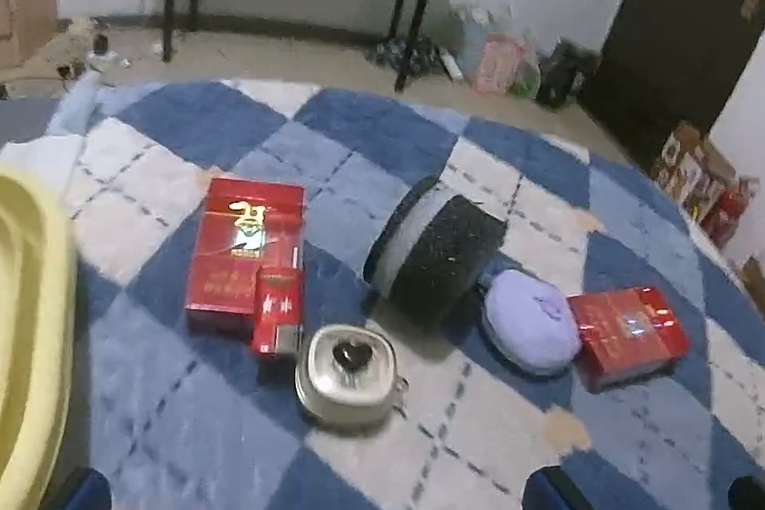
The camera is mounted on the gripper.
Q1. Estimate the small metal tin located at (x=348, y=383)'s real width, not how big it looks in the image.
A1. 1.8 inches

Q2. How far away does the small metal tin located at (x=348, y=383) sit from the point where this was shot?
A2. 8.4 inches

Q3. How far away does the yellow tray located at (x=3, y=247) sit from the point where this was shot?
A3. 9.4 inches

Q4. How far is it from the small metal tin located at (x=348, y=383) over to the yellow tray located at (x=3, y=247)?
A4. 8.2 inches

